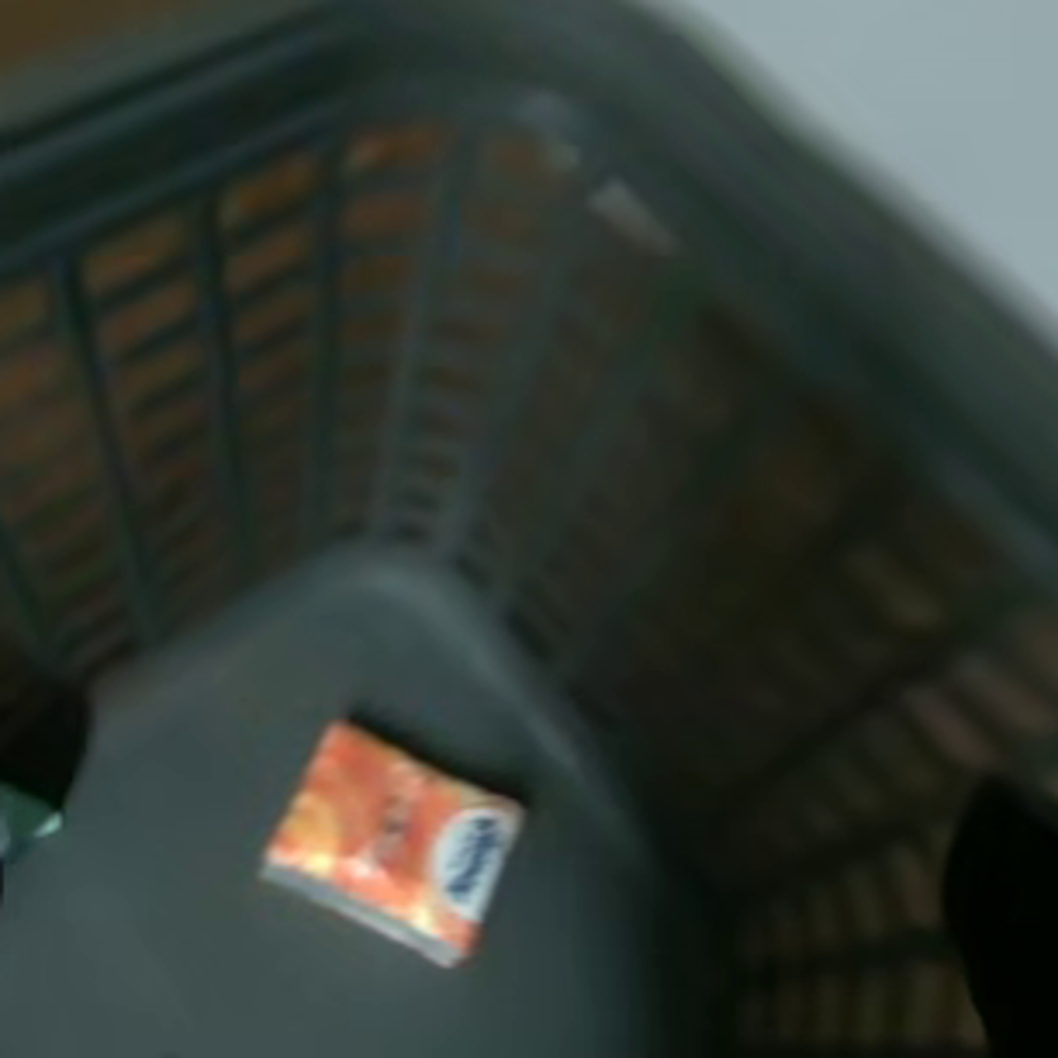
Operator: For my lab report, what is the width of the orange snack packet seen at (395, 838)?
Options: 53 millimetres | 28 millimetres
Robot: 53 millimetres
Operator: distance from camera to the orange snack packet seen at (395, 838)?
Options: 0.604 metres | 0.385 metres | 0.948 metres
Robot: 0.385 metres
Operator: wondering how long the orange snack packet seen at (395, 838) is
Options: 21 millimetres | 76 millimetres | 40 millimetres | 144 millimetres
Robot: 76 millimetres
